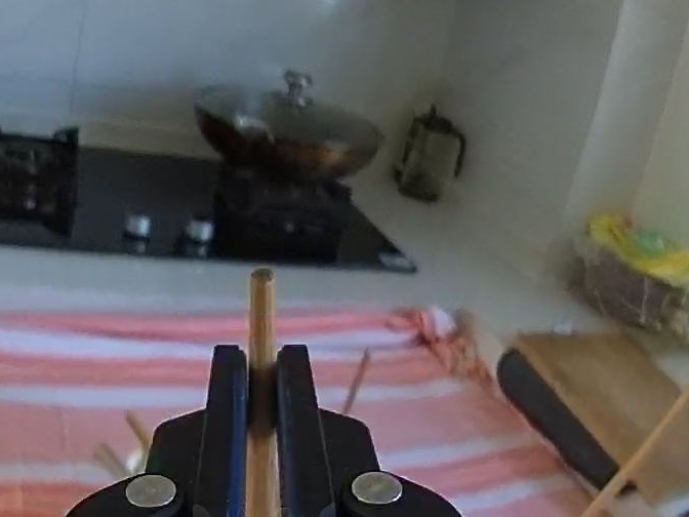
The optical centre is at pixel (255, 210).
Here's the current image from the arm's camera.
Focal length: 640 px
<question>x, y, z in centimetres of the wok relative to the camera (x right, y down, z forward)?</question>
<answer>(7.1, -10.3, 92.5)</answer>
